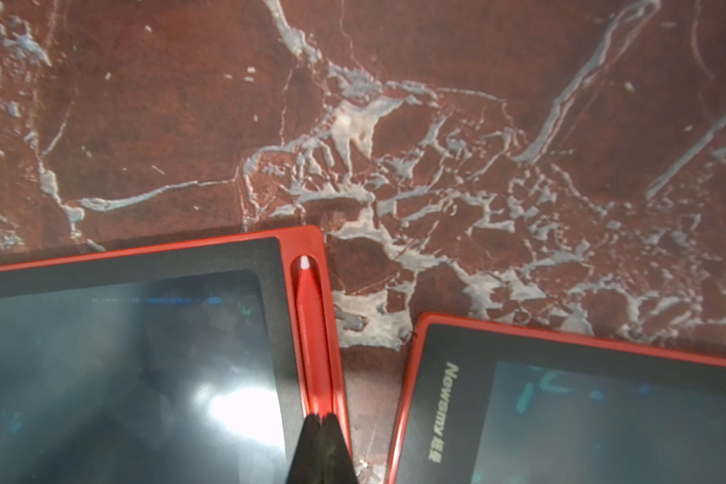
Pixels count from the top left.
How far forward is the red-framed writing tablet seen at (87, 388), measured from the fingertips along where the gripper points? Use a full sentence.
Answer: Along where the gripper points, the separation between its tips and the red-framed writing tablet seen at (87, 388) is 21 millimetres.
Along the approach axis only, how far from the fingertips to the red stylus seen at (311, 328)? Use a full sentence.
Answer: The gripper's remaining advance to be level with the red stylus seen at (311, 328) is 22 millimetres.
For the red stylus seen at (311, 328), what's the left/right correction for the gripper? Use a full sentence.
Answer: In the left-right direction, the red stylus seen at (311, 328) is displaced from the claw by 3 millimetres left.
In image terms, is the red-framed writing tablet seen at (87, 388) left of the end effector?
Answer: Yes
